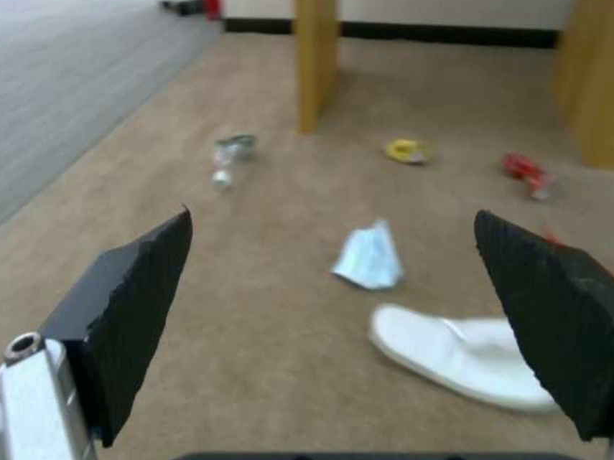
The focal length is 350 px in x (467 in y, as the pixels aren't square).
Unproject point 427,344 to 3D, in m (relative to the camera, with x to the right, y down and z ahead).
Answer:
(0.170, 0.121, 0.486)

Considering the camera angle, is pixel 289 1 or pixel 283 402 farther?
pixel 289 1

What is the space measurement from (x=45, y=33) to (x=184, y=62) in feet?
3.198

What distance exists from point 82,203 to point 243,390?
573 mm

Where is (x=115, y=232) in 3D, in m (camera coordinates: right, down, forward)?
(-0.404, 0.004, 0.719)

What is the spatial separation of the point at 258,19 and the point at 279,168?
2.855ft

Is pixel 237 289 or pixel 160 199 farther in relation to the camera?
pixel 160 199

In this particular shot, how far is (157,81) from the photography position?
123.5cm

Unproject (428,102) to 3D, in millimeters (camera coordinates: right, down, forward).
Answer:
(356, -281, 1003)

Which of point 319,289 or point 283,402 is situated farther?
point 319,289

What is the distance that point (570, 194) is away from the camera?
2.313ft

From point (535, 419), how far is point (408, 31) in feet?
3.846

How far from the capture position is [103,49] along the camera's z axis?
1.511 meters

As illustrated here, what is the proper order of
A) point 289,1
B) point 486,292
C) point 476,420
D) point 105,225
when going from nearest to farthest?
point 476,420
point 486,292
point 105,225
point 289,1

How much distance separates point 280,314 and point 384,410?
0.648ft

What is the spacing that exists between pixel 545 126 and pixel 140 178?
3.395ft

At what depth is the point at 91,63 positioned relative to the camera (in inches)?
55.10

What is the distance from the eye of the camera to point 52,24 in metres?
1.840

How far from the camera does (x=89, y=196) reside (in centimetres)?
80.6

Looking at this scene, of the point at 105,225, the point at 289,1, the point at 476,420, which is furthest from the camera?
the point at 289,1

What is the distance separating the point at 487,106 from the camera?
0.969 metres

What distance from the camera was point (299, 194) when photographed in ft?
2.498

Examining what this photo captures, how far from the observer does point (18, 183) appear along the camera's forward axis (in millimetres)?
865
